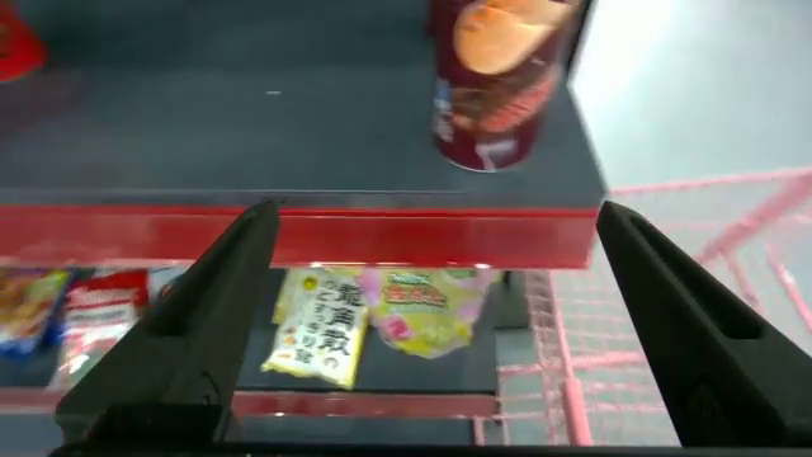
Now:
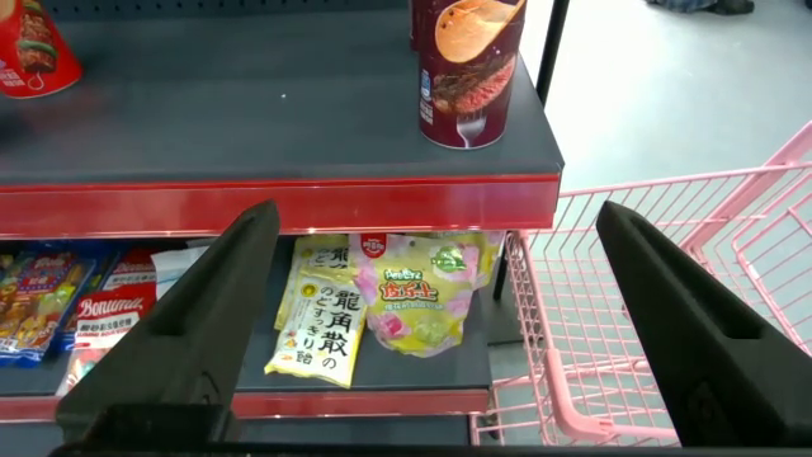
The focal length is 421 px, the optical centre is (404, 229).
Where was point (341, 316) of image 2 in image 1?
[343, 313]
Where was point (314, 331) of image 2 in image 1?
[314, 329]
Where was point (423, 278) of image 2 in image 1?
[431, 283]
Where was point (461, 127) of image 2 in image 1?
[484, 148]
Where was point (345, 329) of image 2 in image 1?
[347, 327]
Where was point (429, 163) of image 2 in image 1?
[444, 190]
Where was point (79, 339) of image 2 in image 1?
[71, 330]
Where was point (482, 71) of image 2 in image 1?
[515, 85]
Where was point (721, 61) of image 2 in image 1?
[758, 27]
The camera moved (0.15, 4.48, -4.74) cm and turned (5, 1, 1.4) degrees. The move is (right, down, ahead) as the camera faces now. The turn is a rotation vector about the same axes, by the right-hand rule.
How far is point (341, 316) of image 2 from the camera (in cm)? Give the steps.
Same point in image 1: (343, 313)
Lens distortion: small
With the camera's turn undone = (343, 313) rotated by (-5, -1, -1.4) degrees = (337, 354)
Disparity in y = 354 - 316 = 38 px
Pixels from centre = 354 - 229 = 125 px
Depth = (focal length * move down - pixels from centre * move ahead) / disparity = (421 * 4.48 - 125 * (-4.74)) / 38 = (1886.08 - (-592.5)) / 38 = 2478.58 / 38 = 65.2 cm
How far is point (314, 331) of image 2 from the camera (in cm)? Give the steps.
Same point in image 1: (314, 329)
Lens distortion: small
With the camera's turn undone = (314, 329) rotated by (-5, -1, -1.4) degrees = (307, 372)
Disparity in y = 372 - 331 = 41 px
Pixels from centre = 372 - 229 = 143 px
Depth = (focal length * move down - pixels from centre * move ahead) / disparity = (421 * 4.48 - 143 * (-4.74)) / 41 = (1886.08 - (-677.82)) / 41 = 2563.9 / 41 = 62.5 cm
